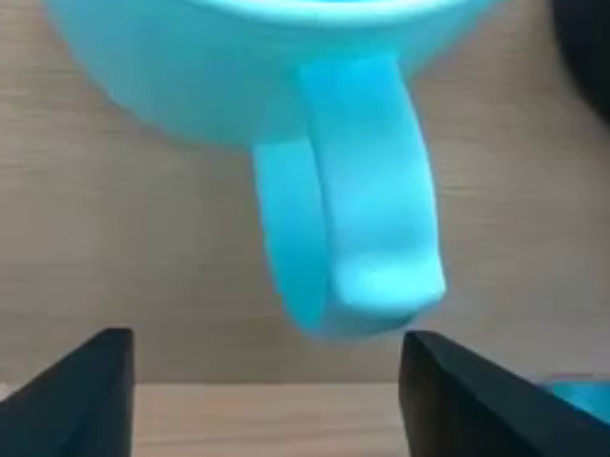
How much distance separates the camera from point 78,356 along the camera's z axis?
92mm

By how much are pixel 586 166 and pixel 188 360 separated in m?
0.098

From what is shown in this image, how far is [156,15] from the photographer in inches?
3.41

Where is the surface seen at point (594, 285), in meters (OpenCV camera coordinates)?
(0.062, 0.012, 0.180)

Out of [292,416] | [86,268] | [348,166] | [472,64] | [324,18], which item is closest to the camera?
[324,18]

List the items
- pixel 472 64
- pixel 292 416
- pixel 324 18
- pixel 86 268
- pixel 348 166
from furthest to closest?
pixel 292 416
pixel 472 64
pixel 86 268
pixel 348 166
pixel 324 18

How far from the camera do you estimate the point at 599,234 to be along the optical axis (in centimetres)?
18.2

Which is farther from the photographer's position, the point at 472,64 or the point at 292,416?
the point at 292,416

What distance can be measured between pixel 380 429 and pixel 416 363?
8.58 inches

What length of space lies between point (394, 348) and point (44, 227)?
0.079m

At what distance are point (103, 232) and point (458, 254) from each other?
7.7 centimetres

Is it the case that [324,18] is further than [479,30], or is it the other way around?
[479,30]

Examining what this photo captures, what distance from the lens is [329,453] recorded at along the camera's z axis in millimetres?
307

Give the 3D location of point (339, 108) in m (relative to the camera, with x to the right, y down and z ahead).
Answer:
(0.004, -0.015, 0.098)

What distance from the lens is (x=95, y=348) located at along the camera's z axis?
0.095 m

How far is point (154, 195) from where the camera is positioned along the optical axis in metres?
0.168

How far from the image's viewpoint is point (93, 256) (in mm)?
163

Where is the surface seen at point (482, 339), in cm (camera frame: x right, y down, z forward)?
(3.8, 2.4, 17.5)

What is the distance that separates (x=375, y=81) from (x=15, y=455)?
2.36 inches

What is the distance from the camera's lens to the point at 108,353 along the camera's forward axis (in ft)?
0.306

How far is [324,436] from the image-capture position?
1.009 feet
